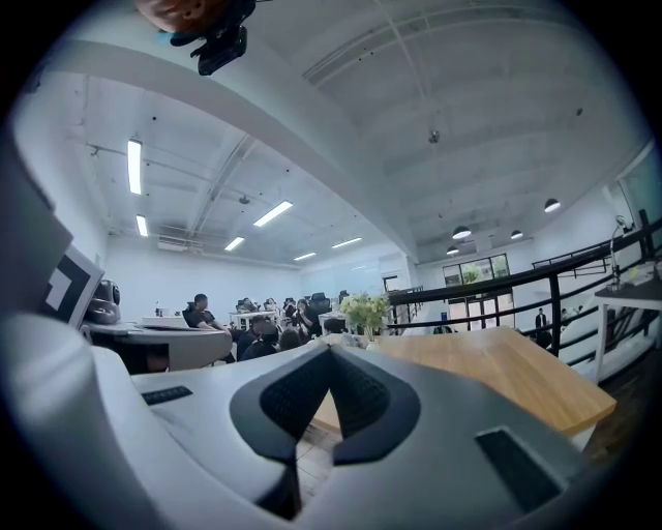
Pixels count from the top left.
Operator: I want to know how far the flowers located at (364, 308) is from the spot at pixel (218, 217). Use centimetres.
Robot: about 526 cm
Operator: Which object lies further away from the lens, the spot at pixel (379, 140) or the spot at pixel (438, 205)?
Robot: the spot at pixel (438, 205)
